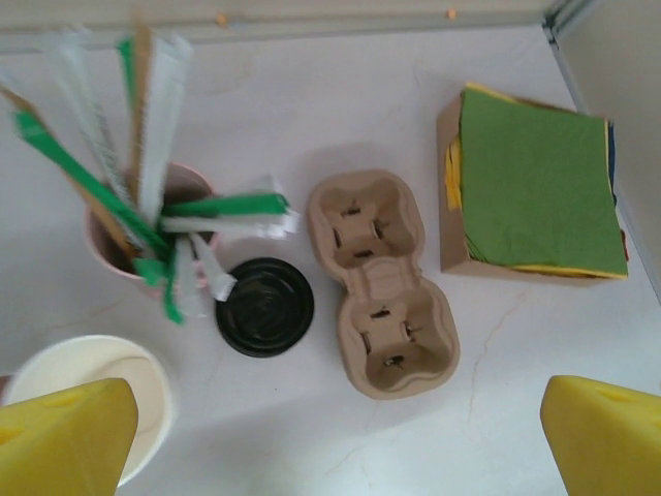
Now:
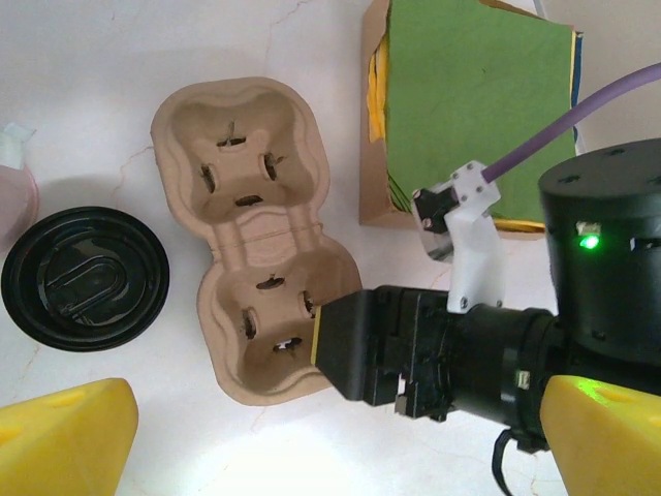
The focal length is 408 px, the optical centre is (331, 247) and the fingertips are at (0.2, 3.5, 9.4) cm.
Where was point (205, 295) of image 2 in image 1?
[343, 317]
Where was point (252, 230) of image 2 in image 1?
[374, 273]
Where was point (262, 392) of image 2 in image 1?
[383, 389]
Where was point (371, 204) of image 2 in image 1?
[450, 256]
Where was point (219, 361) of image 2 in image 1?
[354, 364]
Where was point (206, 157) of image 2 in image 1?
[334, 223]
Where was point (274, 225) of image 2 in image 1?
[389, 270]
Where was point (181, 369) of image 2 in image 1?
[323, 373]
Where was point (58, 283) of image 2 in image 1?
[242, 309]
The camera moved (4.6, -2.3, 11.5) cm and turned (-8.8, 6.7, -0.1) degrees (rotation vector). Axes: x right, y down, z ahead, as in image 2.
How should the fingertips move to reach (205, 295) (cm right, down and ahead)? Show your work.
In image 1: (343, 317)
Lens distortion: small
With the camera's turn undone = (343, 317) rotated by (8.8, -6.7, 0.1) degrees = (295, 254)
Shift in x = 295 - 205 = 90 px
Pixels from centre = 295 - 331 = -36 px
Depth = (focal length * move right - pixels from centre * move ahead) / shift = (408 * 4.6 - (-36) * 11.5) / 90 = (1876.8 - (-414)) / 90 = 2290.8 / 90 = 25.5 cm
Right of the camera = (x - centre x) * depth / focal length = (205 - 331) * 25.5 / 408 = -7.9 cm
Down from the camera = (y - centre y) * depth / focal length = (295 - 247) * 25.5 / 408 = 3.0 cm
From the fingertips = (right, down, depth) - fingertips = (-7.9, 3.0, 25.5) - (0.2, 3.5, 9.4) = (-8.1, -0.5, 16.1) cm
Between the fingers? no
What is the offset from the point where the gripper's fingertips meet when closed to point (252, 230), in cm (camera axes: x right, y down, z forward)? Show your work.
In image 1: (374, 273)
Lens distortion: small
With the camera's turn undone = (374, 273) rotated by (8.8, -6.7, 0.1) degrees = (326, 210)
Shift in x = 326 - 252 = 74 px
Pixels from centre = 326 - 331 = -5 px
Depth = (focal length * move right - pixels from centre * move ahead) / shift = (408 * 4.6 - (-5) * 11.5) / 74 = (1876.8 - (-57.5)) / 74 = 1934.3 / 74 = 26.1 cm
Right of the camera = (x - centre x) * depth / focal length = (252 - 331) * 26.1 / 408 = -5.1 cm
Down from the camera = (y - centre y) * depth / focal length = (230 - 247) * 26.1 / 408 = -1.1 cm
From the fingertips = (right, down, depth) - fingertips = (-5.1, -1.1, 26.1) - (0.2, 3.5, 9.4) = (-5.3, -4.6, 16.7) cm
Between the fingers? no
